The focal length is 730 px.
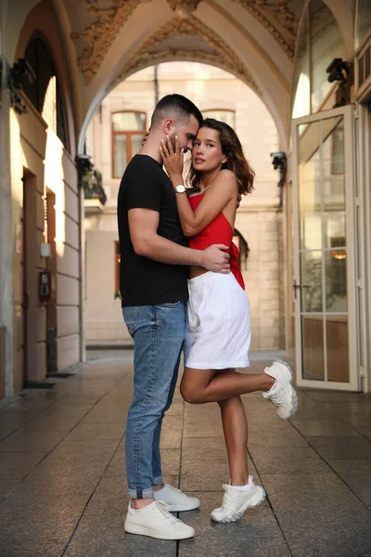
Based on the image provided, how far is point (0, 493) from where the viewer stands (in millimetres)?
3770

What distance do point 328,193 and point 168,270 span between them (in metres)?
5.43

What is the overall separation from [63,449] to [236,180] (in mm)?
2471

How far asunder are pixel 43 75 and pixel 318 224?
16.0 feet

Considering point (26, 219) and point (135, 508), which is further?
point (26, 219)

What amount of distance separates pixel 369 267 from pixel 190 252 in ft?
17.0

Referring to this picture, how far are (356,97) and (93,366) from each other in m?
6.59

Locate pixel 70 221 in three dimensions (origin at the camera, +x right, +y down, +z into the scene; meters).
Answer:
(-1.97, -0.98, 12.55)

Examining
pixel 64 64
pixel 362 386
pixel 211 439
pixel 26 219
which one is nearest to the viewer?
pixel 211 439

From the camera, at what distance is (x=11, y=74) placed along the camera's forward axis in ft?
26.6

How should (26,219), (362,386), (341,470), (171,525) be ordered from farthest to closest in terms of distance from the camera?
(26,219) → (362,386) → (341,470) → (171,525)

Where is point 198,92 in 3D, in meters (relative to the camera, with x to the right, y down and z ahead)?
(0.39, -5.41, 21.36)

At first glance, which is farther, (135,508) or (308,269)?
(308,269)

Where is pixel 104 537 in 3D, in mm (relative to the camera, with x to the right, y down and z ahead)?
(-332, 1055, 3000)

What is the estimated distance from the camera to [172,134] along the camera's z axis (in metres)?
3.21

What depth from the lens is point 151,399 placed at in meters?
3.12

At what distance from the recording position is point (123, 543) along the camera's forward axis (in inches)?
115

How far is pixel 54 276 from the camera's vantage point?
36.2ft

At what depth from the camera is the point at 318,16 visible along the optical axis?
9.83 meters

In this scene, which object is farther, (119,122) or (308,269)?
(119,122)

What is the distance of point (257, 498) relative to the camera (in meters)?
3.24

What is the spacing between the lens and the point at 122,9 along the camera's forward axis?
11.6 m

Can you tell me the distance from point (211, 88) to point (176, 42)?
8.06 meters
